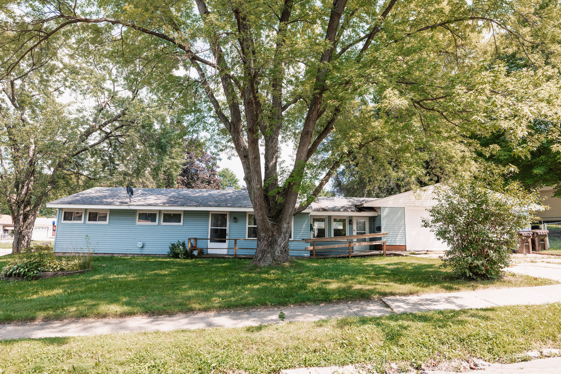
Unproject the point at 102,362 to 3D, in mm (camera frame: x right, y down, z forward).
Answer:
(-2182, 2150, 3648)

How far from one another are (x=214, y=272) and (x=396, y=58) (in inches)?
341

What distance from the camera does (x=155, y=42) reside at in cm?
1035

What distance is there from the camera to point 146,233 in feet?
52.3

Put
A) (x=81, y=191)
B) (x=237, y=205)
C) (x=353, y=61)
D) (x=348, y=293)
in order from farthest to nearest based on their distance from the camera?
(x=81, y=191) → (x=237, y=205) → (x=353, y=61) → (x=348, y=293)

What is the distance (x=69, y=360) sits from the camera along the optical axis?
147 inches

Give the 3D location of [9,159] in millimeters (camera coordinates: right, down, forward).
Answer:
(-16078, -1655, 17672)

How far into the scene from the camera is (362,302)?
20.3ft

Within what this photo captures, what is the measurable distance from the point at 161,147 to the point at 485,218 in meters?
19.0

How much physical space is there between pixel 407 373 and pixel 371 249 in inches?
608

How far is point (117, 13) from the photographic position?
851 centimetres

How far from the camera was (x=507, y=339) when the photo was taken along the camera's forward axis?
13.3 feet

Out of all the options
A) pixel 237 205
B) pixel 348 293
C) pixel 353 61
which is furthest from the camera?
pixel 237 205

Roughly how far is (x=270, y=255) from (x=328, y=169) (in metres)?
4.44

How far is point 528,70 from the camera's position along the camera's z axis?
10039mm

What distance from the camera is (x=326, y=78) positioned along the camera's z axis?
8.66m

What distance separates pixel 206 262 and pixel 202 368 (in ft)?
32.0

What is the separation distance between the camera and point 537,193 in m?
7.84

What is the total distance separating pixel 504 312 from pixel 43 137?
21.9m

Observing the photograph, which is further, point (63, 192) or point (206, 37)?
point (63, 192)

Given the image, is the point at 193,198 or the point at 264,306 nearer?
the point at 264,306

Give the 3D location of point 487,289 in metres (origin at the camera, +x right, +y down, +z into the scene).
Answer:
(4.70, 2.33, 6.77)

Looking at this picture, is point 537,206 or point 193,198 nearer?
point 537,206
